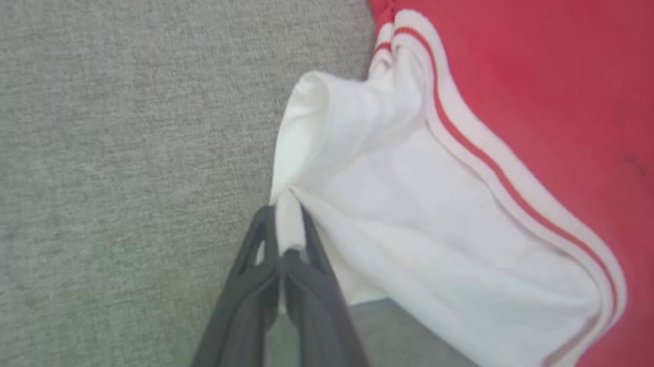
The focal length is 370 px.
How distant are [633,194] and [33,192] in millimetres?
220

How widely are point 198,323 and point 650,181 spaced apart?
186 mm

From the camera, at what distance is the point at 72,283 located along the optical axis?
10.3 centimetres

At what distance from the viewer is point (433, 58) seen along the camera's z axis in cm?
14.5

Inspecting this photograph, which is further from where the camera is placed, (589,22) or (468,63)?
(589,22)

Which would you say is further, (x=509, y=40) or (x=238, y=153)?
(x=509, y=40)

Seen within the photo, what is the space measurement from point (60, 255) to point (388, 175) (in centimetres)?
10.7

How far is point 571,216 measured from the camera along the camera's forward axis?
139 millimetres

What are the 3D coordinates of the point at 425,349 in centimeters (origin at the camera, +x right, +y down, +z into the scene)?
(3.3, 5.6, 12.5)

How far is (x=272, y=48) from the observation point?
0.136m

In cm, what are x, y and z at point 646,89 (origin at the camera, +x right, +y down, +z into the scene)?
(14.4, -4.2, 17.2)

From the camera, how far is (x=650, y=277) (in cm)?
14.6

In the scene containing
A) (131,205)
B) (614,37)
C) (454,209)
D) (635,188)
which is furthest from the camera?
(614,37)

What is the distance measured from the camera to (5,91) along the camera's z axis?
0.365ft

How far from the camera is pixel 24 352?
9.6 cm

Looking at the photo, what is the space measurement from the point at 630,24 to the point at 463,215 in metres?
0.138

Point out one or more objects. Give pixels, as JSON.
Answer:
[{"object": "white sleeve", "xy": [419, 232]}]

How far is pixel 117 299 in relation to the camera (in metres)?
0.105
